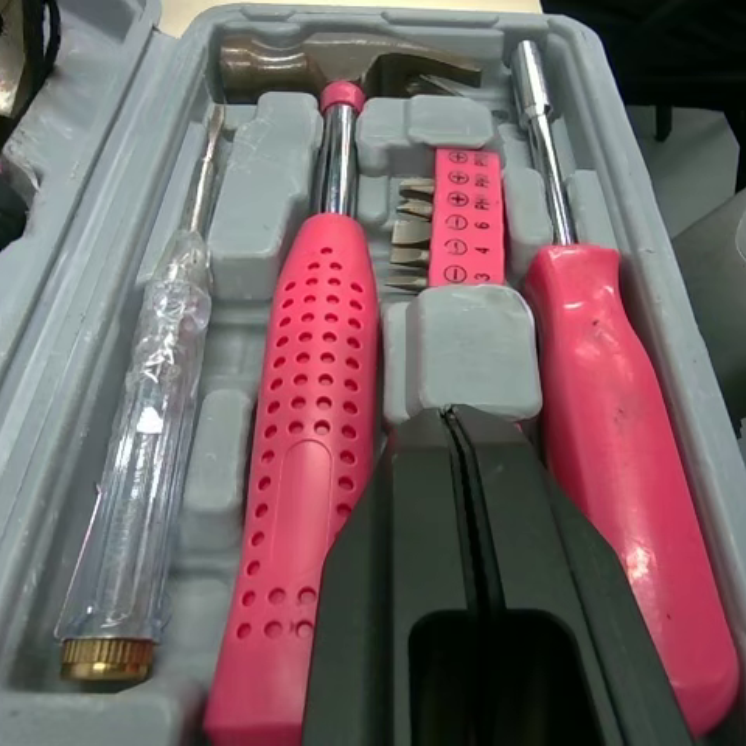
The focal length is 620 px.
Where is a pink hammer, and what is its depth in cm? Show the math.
Location: (310, 390)
Edges: (256, 409), (374, 429)
Span in pixels = √((374 - 256)² + (429 - 409)²) = 120 px
Real span ≈ 2.0 cm
Distance from the camera = focal length · real span / span in pixels = 620 · 2.0 / 120 = 10.3 cm
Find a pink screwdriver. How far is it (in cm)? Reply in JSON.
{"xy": [619, 437], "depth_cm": 9.8}
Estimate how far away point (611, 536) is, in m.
0.09
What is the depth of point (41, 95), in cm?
15.0
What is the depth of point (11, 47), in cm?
14.9
